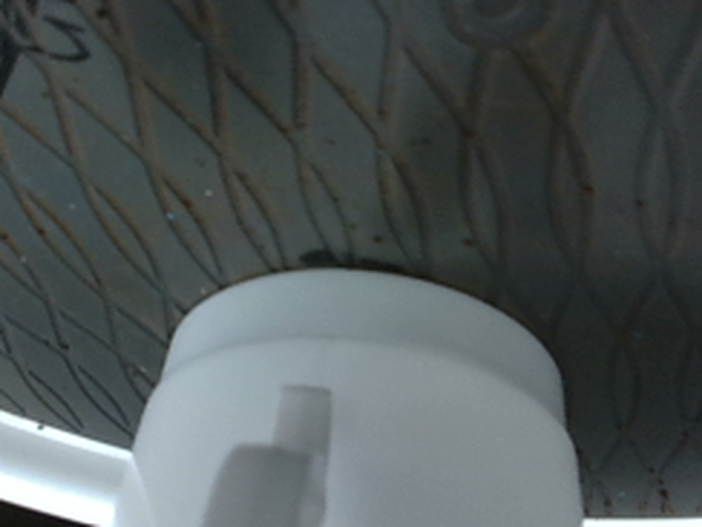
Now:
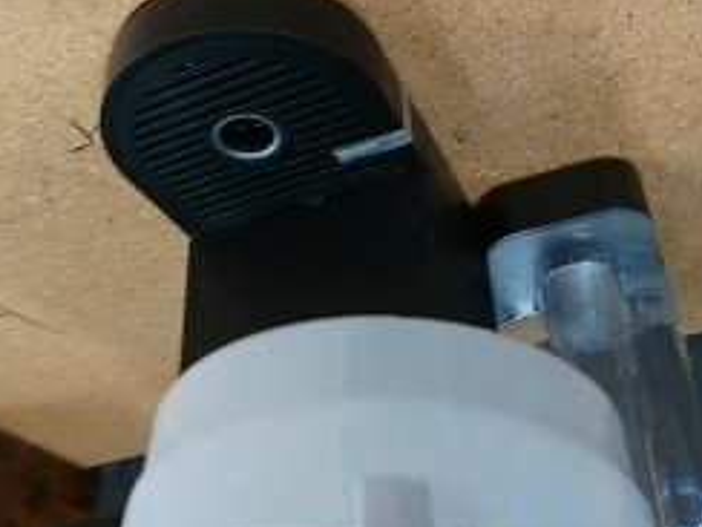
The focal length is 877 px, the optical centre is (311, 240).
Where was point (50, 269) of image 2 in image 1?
out of view
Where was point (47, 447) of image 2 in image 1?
out of view
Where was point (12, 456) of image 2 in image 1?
out of view
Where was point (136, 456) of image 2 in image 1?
out of view
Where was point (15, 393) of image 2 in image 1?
out of view
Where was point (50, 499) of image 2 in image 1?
out of view
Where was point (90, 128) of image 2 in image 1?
out of view
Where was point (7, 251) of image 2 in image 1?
out of view
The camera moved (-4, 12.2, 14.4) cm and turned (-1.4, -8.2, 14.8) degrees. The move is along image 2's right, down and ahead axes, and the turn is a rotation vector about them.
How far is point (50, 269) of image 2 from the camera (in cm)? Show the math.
Match in image 1: out of view, so can't triangulate
Depth ≈ 49.4 cm
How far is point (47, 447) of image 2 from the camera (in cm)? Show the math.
Match in image 1: out of view, so can't triangulate
Depth ≈ 71.2 cm
